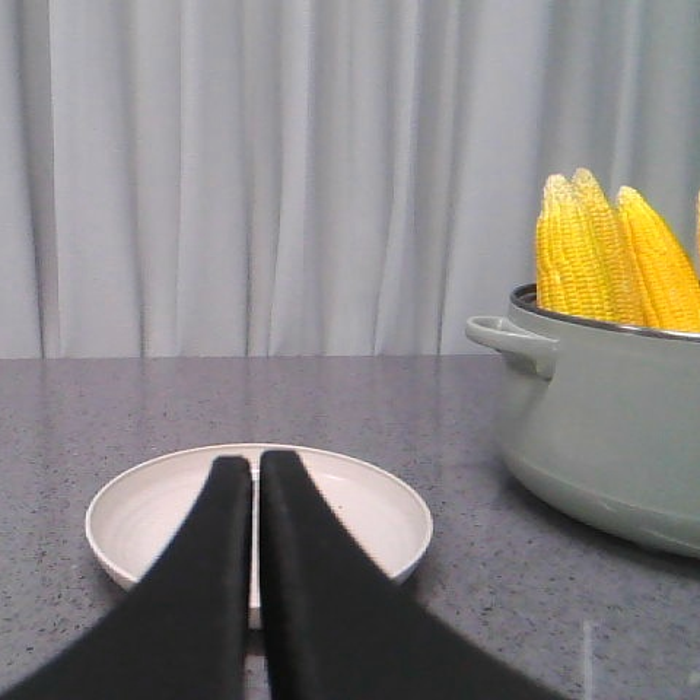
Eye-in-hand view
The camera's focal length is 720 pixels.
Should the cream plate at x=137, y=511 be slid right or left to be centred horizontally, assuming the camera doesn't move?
Right.

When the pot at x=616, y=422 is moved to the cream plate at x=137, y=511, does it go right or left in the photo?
Left.

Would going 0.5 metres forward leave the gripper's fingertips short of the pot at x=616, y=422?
No.

